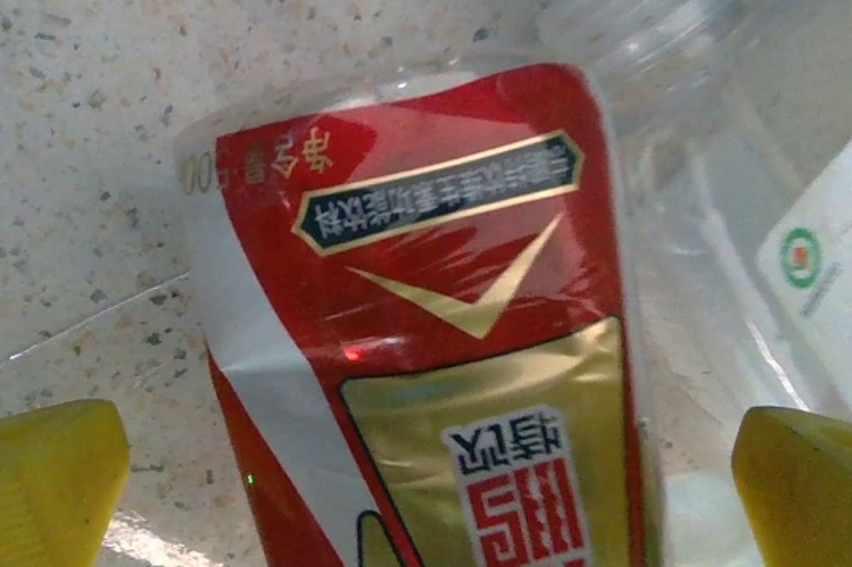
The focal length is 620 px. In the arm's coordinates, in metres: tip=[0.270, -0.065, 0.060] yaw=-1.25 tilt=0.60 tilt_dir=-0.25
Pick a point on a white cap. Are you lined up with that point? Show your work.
White cap: at (644, 3)
Going straight down, the gripper lands at: (427, 435)
Gap right in the picture ≈ 0.049 m
Gap up in the picture ≈ 0.075 m
Picture right, in the arm's axes = (cos(yaw), sin(yaw)) = (cos(-1.25), sin(-1.25)) = (0.315, -0.949)
Picture up, in the arm's axes = (-sin(yaw), cos(yaw)) = (0.949, 0.315)
Move = gap right × picture right + gap up × picture up = 0.049 × (0.315, -0.949) + 0.075 × (0.949, 0.315) = (0.087, -0.023) m
Target = tip + move = (0.270, -0.065) + (0.087, -0.023) = (0.357, -0.088) m
Distance to move = √(0.087² + (-0.023)²) = 0.090 m
Lined up (within 0.02 m)? 0.090 ≥ 0.02, so no
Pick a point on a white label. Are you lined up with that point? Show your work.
White label: at (844, 261)
Going straight down, the gripper lands at: (427, 435)
Gap right in the picture ≈ 0.084 m
Gap up in the picture ≈ 0.025 m
Picture right, in the arm's axes = (cos(yaw), sin(yaw)) = (cos(-1.25), sin(-1.25)) = (0.315, -0.949)
Picture up, in the arm's axes = (-sin(yaw), cos(yaw)) = (0.949, 0.315)
Move = gap right × picture right + gap up × picture up = 0.084 × (0.315, -0.949) + 0.025 × (0.949, 0.315) = (0.050, -0.072) m
Target = tip + move = (0.270, -0.065) + (0.050, -0.072) = (0.320, -0.137) m
Distance to move = √(0.050² + (-0.072)²) = 0.088 m
Lined up (within 0.02 m)? 0.088 ≥ 0.02, so no
